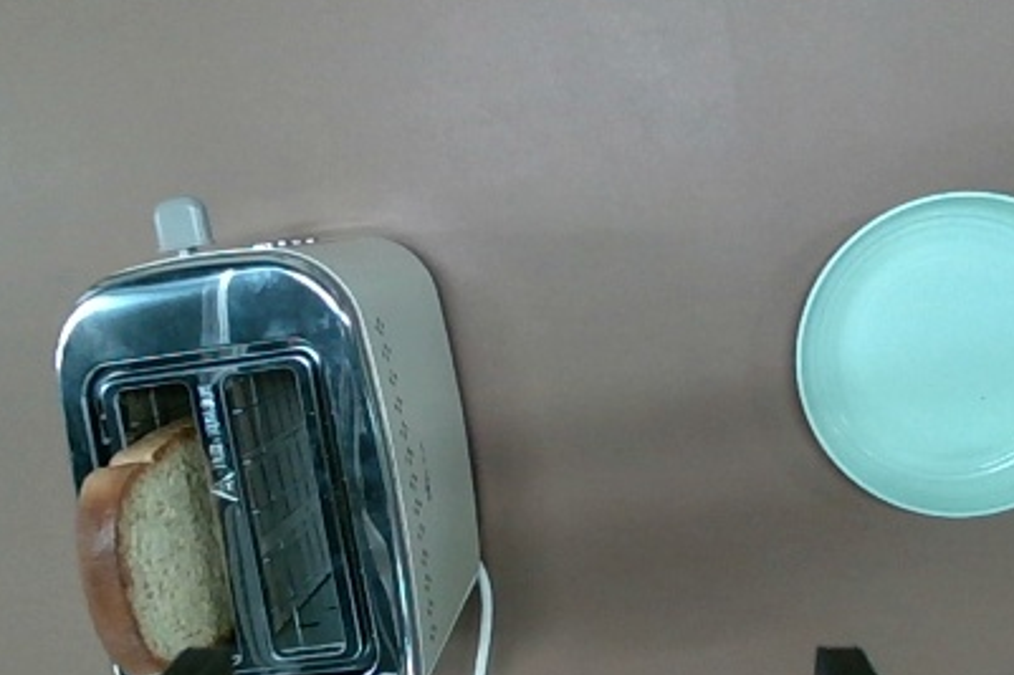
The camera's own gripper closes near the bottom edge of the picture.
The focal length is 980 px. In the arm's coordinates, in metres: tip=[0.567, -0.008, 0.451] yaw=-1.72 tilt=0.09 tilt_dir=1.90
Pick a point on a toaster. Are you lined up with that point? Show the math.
Toaster: pixel (299, 350)
Going straight down, the gripper lands at: (633, 301)
Gap right in the image ≈ -0.145 m
Gap up in the image ≈ 0.003 m
Image right, in the arm's axes = (cos(yaw), sin(yaw)) = (cos(-1.72), sin(-1.72)) = (-0.149, -0.989)
Image up, in the arm's axes = (-sin(yaw), cos(yaw)) = (0.989, -0.149)
Move = gap right × image right + gap up × image up = -0.145 × (-0.149, -0.989) + 0.003 × (0.989, -0.149) = (0.025, 0.143) m
Goal = tip + move = (0.567, -0.008) + (0.025, 0.143) = (0.592, 0.135) m
Length of the move = √(0.025² + 0.143²) = 0.145 m
Lined up (within 0.02 m)? 0.145 ≥ 0.02, so no
